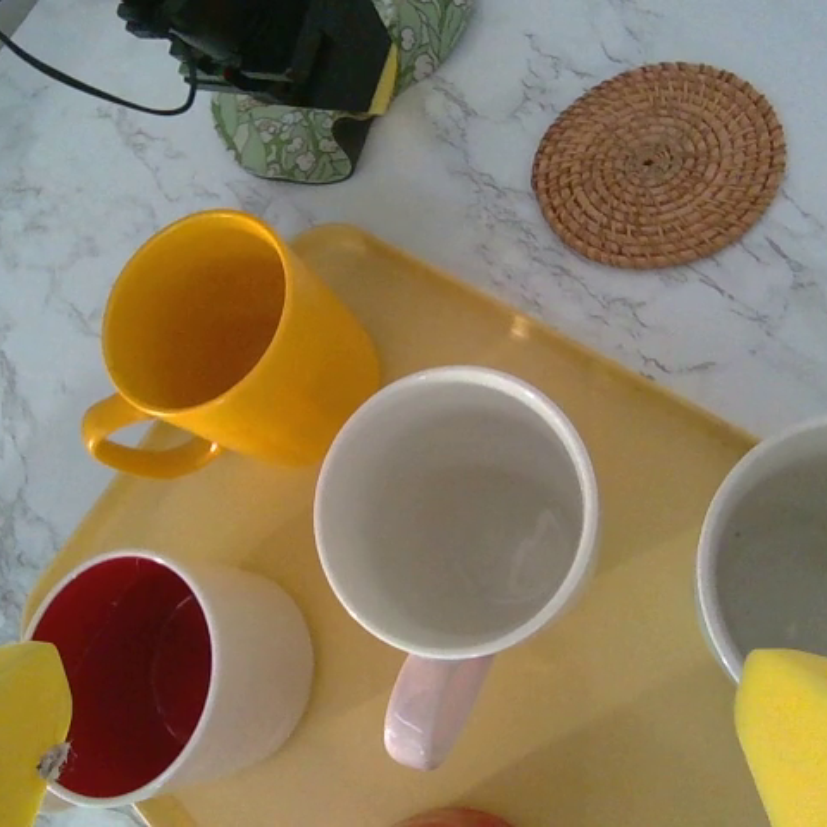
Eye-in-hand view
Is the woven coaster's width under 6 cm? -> No.
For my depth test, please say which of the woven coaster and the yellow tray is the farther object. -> woven coaster
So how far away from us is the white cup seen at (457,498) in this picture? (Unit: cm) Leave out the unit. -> 27.4
